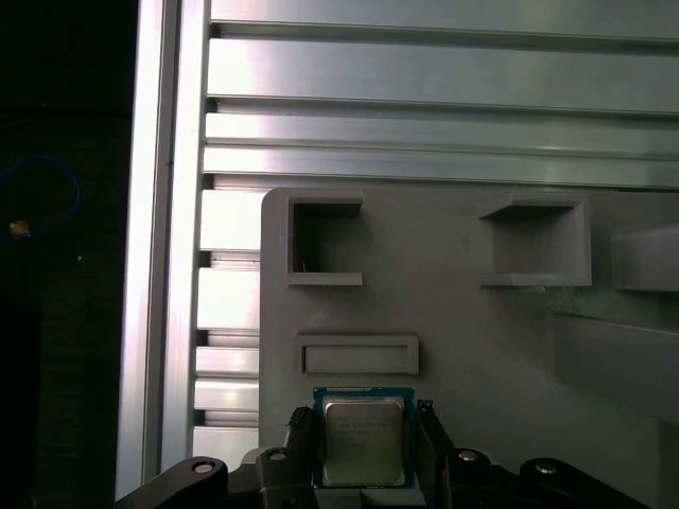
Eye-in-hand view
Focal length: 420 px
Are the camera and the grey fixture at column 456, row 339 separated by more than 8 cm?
yes
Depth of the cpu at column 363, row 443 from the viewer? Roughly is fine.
15 cm
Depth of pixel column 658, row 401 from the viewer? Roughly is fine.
14 cm
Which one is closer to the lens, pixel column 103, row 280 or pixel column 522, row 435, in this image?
pixel column 522, row 435
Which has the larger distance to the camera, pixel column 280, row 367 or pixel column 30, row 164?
pixel column 30, row 164
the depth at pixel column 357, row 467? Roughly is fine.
15 cm
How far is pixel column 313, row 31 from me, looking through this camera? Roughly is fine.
22 cm
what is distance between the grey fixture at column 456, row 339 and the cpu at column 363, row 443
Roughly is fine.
8 cm
